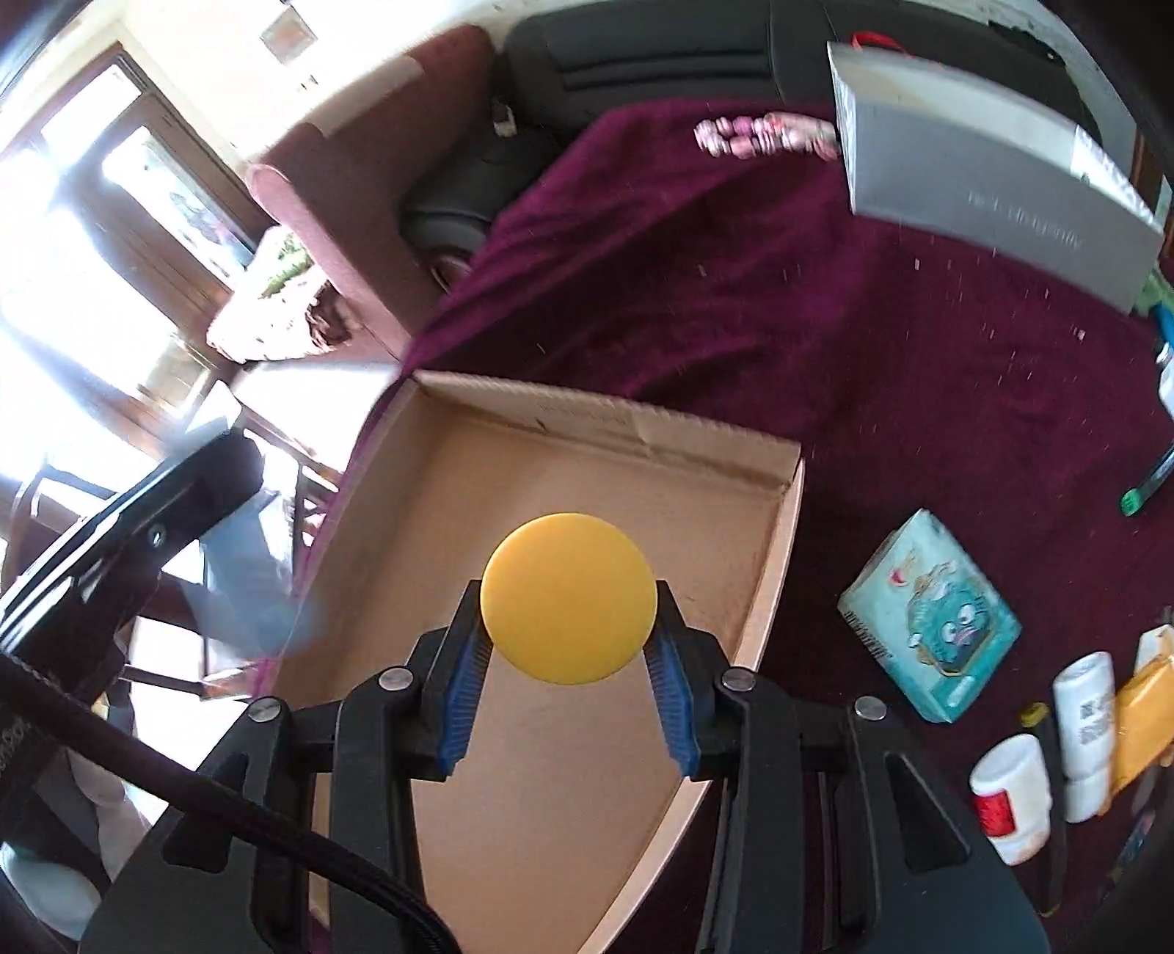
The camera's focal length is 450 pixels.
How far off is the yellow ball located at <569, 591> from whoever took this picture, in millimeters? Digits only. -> 94
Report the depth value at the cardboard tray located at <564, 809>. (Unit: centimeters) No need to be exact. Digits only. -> 15
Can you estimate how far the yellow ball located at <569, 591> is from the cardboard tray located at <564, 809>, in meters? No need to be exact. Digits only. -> 0.13
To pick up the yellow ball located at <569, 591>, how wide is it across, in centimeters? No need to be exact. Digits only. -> 4
